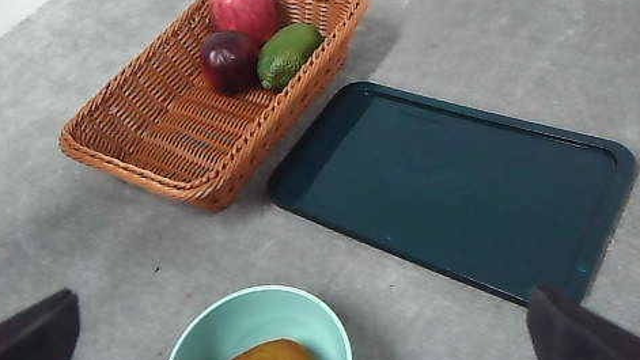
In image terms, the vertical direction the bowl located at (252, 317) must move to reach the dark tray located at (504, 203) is up.
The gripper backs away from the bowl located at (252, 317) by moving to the right.
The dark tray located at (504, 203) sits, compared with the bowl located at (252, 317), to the right in the photo.
